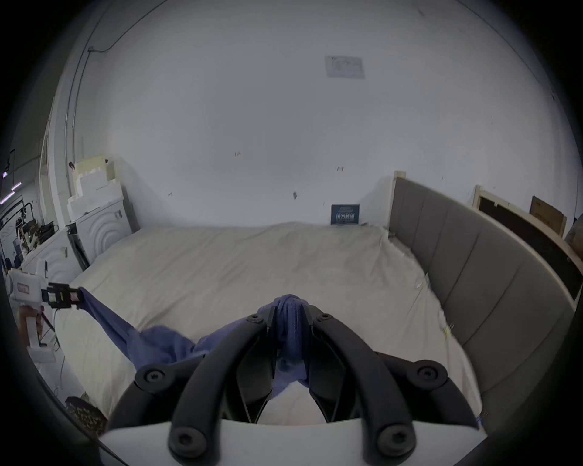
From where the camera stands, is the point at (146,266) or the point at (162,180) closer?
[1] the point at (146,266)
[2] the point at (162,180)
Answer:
[1] the point at (146,266)
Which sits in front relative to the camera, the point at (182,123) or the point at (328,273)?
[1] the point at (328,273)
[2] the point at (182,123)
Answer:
[1] the point at (328,273)
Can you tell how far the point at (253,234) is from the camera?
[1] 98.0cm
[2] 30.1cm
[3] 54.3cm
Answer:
[1] 98.0cm
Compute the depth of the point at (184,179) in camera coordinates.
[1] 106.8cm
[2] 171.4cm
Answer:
[1] 106.8cm
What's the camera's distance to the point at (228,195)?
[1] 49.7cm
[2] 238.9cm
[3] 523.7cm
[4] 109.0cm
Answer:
[4] 109.0cm
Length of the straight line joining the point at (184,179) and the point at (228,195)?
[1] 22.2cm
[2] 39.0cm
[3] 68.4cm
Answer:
[2] 39.0cm
